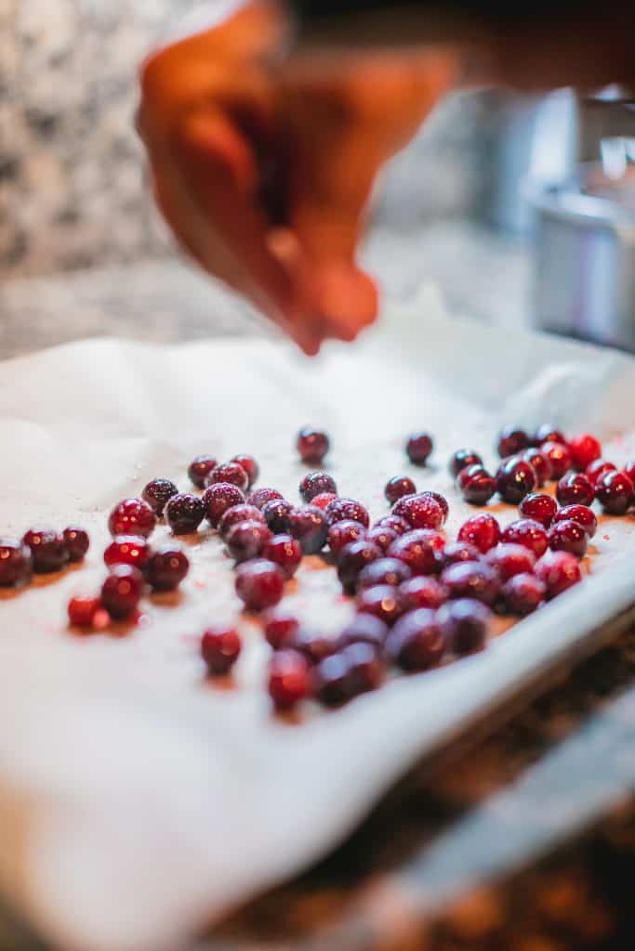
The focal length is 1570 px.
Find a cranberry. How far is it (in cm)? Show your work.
Position in the image: (416, 641)
Opposite edges: (403, 670), (429, 610)
Apparent span = √((429 - 403)² + (670 - 610)²) = 65 px
Physical span ≈ 1.6 cm
Depth = focal length × physical span / apparent span = 1570 × 1.6 / 65 = 38.6 cm
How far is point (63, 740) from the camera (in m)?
0.341
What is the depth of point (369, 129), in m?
0.306
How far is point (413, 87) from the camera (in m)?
0.303
